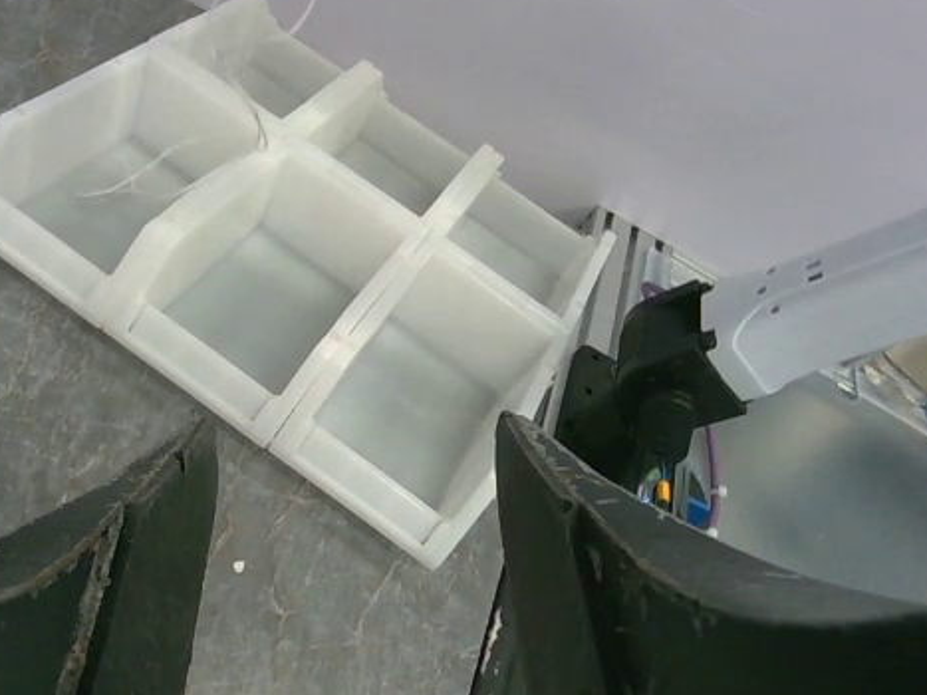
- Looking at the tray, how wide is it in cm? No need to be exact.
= 36
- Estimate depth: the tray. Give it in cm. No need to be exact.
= 58
